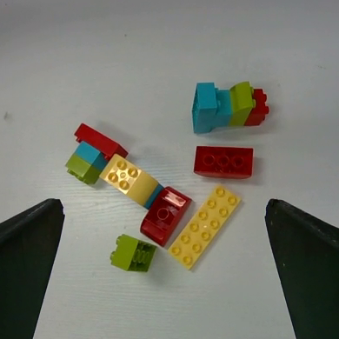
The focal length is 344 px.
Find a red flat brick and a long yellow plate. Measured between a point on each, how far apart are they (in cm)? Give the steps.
Red flat brick: at (223, 161), depth ≈ 38.1 cm
Long yellow plate: at (205, 226), depth ≈ 36.8 cm
Gap across the image ≈ 7.2 cm
Depth gap = 38.1 - 36.8 = 1.3 cm
Distance = sqrt(gap across the image^2 + depth gap^2) = sqrt(7.2^2 + 1.3^2) = 7.3 cm
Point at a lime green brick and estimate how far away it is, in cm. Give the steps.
Location: (133, 253)
Edge pixels: (127, 270), (137, 239)
Size in the image = sqrt((137 - 127)^2 + (270 - 239)^2) = 33 px
Real size ≈ 3.1 cm
Depth = focal length * real size / size in the image = 344 * 3.1 / 33 = 32.3 cm
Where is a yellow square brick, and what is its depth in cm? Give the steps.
Location: (124, 176)
Edge pixels: (108, 164), (152, 195)
Size in the image = sqrt((152 - 108)^2 + (195 - 164)^2) = 54 px
Real size ≈ 5.8 cm
Depth = focal length * real size / size in the image = 344 * 5.8 / 54 = 36.9 cm
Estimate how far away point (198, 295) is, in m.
0.356
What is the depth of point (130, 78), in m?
0.469
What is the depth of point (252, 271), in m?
0.350
